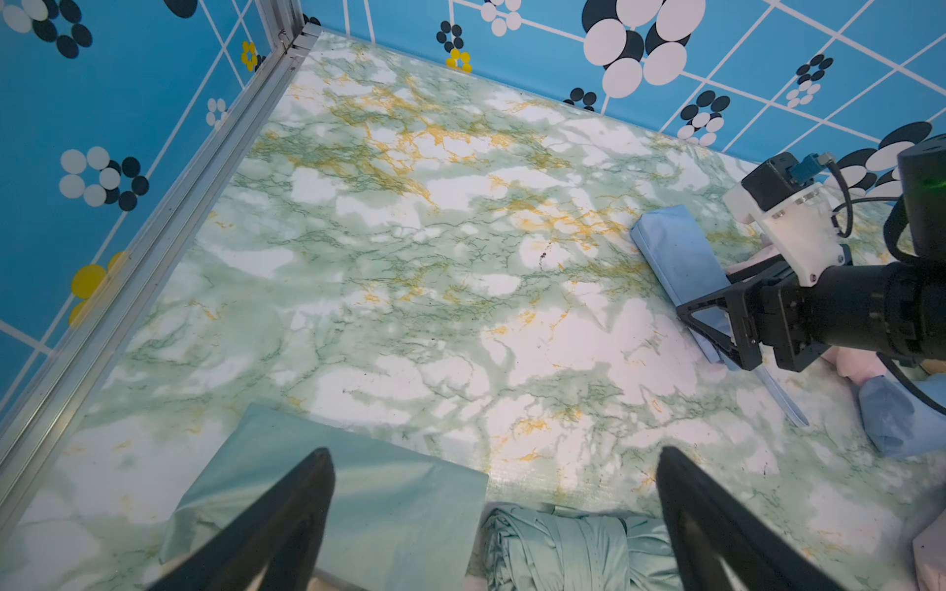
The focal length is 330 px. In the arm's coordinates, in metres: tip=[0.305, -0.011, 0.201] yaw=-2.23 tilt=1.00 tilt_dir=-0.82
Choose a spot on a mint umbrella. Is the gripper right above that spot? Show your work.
Mint umbrella: at (558, 553)
Where the gripper would land: (434, 472)
Offset right in the image ~ 0.085 m
Offset up in the image ~ -0.044 m
Image right, in the arm's axes = (cos(yaw), sin(yaw)) = (cos(-2.23), sin(-2.23)) = (-0.612, -0.790)
Image up, in the arm's axes = (-sin(yaw), cos(yaw)) = (0.790, -0.612)
Move = offset right * image right + offset up * image up = 0.085 * (-0.612, -0.790) + (-0.044) * (0.790, -0.612) = (-0.087, -0.040) m
Target = tip + move = (0.305, -0.011) + (-0.087, -0.040) = (0.218, -0.051) m
Distance to move = sqrt((-0.087)**2 + (-0.040)**2) = 0.096 m
Lined up (within 0.02 m)? 0.096 >= 0.02, so no
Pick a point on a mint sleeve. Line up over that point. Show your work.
Mint sleeve: at (404, 508)
Where the gripper would land: (434, 472)
Offset right in the image ~ -0.017 m
Offset up in the image ~ -0.018 m
Image right, in the arm's axes = (cos(yaw), sin(yaw)) = (cos(-2.23), sin(-2.23)) = (-0.612, -0.790)
Image up, in the arm's axes = (-sin(yaw), cos(yaw)) = (0.790, -0.612)
Move = offset right * image right + offset up * image up = -0.017 * (-0.612, -0.790) + (-0.018) * (0.790, -0.612) = (-0.004, 0.024) m
Target = tip + move = (0.305, -0.011) + (-0.004, 0.024) = (0.301, 0.013) m
Distance to move = sqrt((-0.004)**2 + 0.024**2) = 0.024 m
Lined up before moving (within 0.02 m)? 0.024 >= 0.02, so no
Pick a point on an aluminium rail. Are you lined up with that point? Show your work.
Aluminium rail: at (128, 266)
Where the gripper would land: (434, 472)
Offset right in the image ~ -0.289 m
Offset up in the image ~ 0.157 m
Image right, in the arm's axes = (cos(yaw), sin(yaw)) = (cos(-2.23), sin(-2.23)) = (-0.612, -0.790)
Image up, in the arm's axes = (-sin(yaw), cos(yaw)) = (0.790, -0.612)
Move = offset right * image right + offset up * image up = -0.289 * (-0.612, -0.790) + 0.157 * (0.790, -0.612) = (0.301, 0.132) m
Target = tip + move = (0.305, -0.011) + (0.301, 0.132) = (0.606, 0.121) m
Distance to move = sqrt(0.301**2 + 0.132**2) = 0.329 m
Lined up (within 0.02 m)? 0.329 >= 0.02, so no
